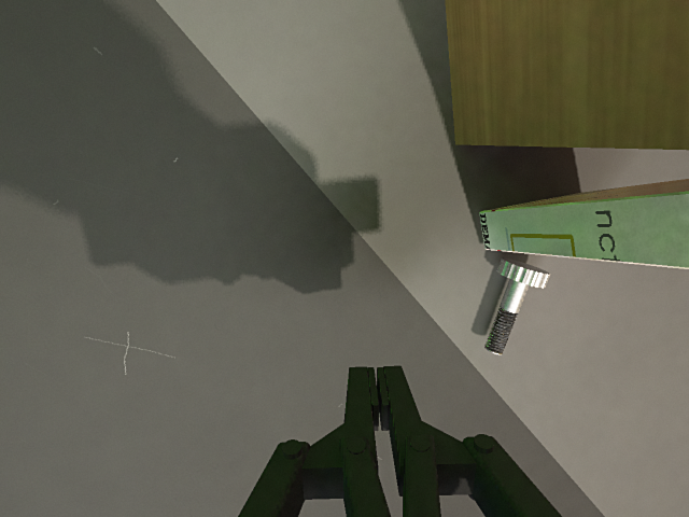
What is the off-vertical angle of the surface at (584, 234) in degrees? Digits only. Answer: 0
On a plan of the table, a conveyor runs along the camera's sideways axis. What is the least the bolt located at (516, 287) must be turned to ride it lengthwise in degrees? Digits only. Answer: 74
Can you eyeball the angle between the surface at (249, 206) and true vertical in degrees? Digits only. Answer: 90
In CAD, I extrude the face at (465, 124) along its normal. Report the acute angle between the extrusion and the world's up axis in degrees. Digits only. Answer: 90
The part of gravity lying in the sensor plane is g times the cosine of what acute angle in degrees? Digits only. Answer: 72
